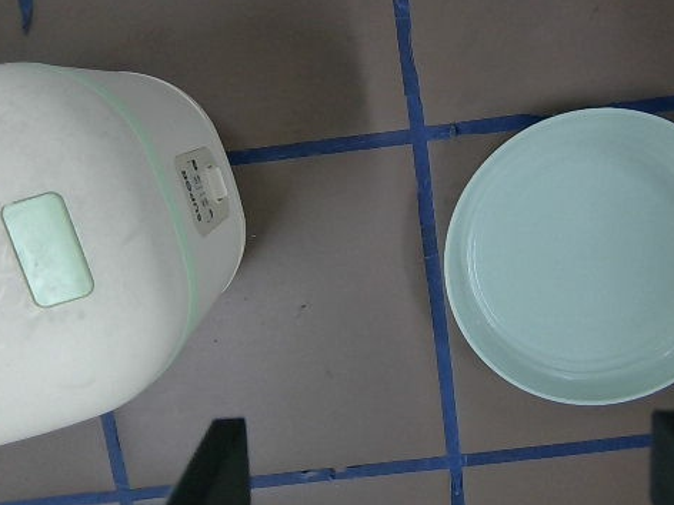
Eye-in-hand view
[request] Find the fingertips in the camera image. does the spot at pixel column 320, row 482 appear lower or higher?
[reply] lower
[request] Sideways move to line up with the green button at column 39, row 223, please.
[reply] 15.7 cm to the left
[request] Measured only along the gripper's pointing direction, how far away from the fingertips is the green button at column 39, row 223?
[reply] roughly 11.4 cm
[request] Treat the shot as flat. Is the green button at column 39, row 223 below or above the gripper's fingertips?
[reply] above
